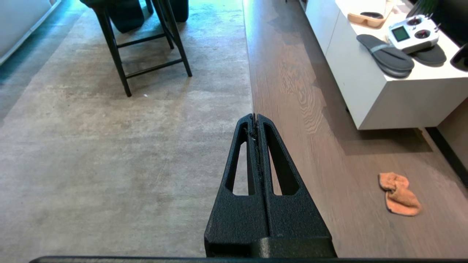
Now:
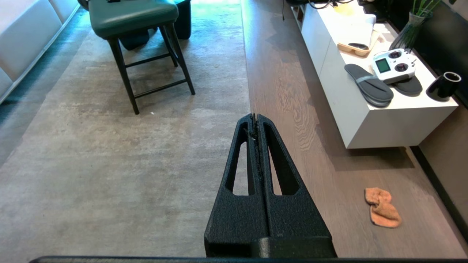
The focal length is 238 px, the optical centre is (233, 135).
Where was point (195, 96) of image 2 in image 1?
[191, 78]
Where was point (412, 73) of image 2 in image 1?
[435, 41]
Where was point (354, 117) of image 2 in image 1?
[367, 93]
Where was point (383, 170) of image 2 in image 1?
[398, 154]
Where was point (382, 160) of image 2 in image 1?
[396, 144]
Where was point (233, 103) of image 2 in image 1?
[233, 85]
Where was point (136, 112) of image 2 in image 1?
[128, 94]
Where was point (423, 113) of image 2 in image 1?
[447, 84]
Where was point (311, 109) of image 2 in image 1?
[317, 91]
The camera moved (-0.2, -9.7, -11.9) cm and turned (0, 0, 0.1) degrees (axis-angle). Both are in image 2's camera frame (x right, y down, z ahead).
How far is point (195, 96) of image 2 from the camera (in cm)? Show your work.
In image 1: (191, 78)
Lens distortion: small
Without the rotation = (191, 78) rotated by (0, 0, -0.1) degrees = (191, 78)
Disparity in y = 78 - 96 = -18 px
Pixels from centre = 78 - 135 = -57 px
Depth = (focal length × move down - pixels from centre × move ahead) / disparity = (238 × (-9.7) - (-57) × (-11.9)) / (-18) = (-2308.6 - 678.3) / (-18) = -2986.9 / (-18) = 165.9 cm
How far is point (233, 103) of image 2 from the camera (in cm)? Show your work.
In image 1: (233, 85)
Lens distortion: small
Without the rotation = (233, 85) rotated by (0, 0, -0.1) degrees = (233, 85)
Disparity in y = 85 - 103 = -18 px
Pixels from centre = 85 - 135 = -50 px
Depth = (focal length × move down - pixels from centre × move ahead) / disparity = (238 × (-9.7) - (-50) × (-11.9)) / (-18) = (-2308.6 - 595) / (-18) = -2903.6 / (-18) = 161.3 cm
